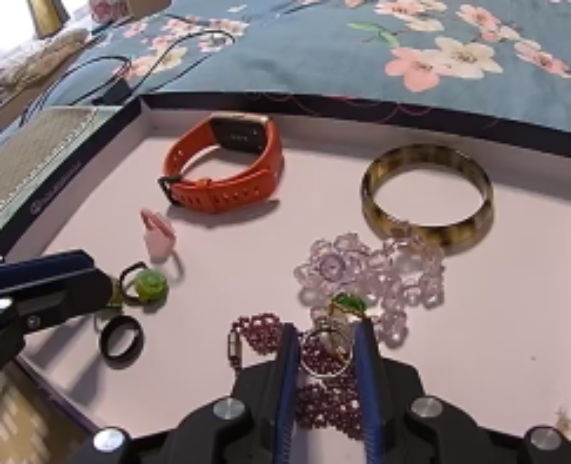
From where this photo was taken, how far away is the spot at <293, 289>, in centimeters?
about 15.7 centimeters

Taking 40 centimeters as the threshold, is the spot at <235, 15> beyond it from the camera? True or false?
true

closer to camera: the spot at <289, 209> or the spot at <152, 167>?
the spot at <289, 209>

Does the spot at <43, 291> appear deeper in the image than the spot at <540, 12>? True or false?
false

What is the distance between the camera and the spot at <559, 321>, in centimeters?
about 11.8 centimeters

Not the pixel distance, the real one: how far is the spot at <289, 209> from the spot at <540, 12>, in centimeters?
about 74.9 centimeters

